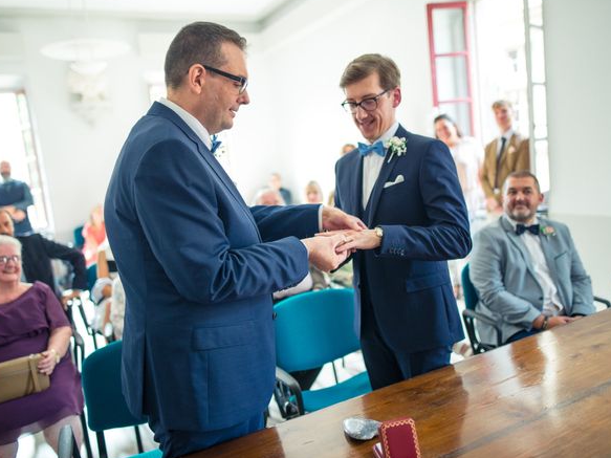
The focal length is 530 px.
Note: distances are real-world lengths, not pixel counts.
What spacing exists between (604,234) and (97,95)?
24.7ft

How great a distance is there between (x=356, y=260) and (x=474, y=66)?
484cm

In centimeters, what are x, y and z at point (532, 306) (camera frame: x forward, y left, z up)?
(282, -122, -41)

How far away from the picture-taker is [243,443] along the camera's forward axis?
4.38ft

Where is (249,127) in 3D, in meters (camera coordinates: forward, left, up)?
(10.05, 1.05, 1.93)

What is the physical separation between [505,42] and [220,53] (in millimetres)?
7318

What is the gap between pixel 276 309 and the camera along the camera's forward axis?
264 cm

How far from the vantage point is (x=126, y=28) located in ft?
29.0

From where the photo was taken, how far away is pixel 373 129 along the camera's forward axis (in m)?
2.02

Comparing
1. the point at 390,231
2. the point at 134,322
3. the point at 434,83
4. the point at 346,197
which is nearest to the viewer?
the point at 134,322

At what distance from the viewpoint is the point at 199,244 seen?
1221 mm

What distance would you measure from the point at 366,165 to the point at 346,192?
0.14 meters

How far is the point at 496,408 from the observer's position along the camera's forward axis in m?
1.39

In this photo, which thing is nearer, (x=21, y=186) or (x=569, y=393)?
(x=569, y=393)

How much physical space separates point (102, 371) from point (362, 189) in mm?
1253

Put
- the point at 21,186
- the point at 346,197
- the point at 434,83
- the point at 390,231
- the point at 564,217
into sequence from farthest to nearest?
the point at 21,186 > the point at 434,83 > the point at 564,217 > the point at 346,197 > the point at 390,231

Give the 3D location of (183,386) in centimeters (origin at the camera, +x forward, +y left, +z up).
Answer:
(129, 30, -38)

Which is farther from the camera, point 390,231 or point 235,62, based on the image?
point 390,231

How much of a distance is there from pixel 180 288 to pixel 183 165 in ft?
0.95

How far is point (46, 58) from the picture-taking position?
8.22m

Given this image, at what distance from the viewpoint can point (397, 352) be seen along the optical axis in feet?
6.35

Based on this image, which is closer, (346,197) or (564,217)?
(346,197)

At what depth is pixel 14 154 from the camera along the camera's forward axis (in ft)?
28.6
